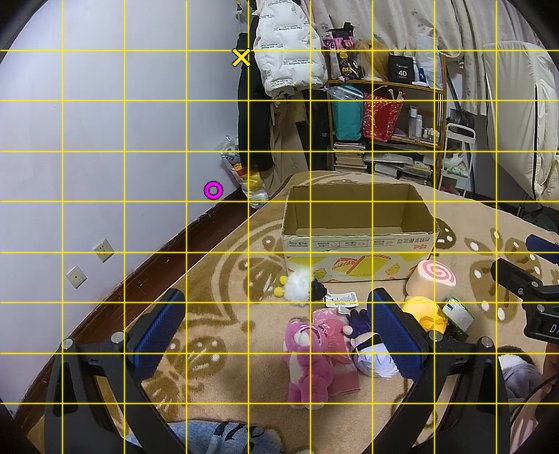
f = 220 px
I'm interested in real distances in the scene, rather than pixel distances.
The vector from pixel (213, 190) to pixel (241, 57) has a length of 32.8 inches.
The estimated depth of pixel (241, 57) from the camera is 34.8 inches.
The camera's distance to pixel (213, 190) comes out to 51.9 inches.
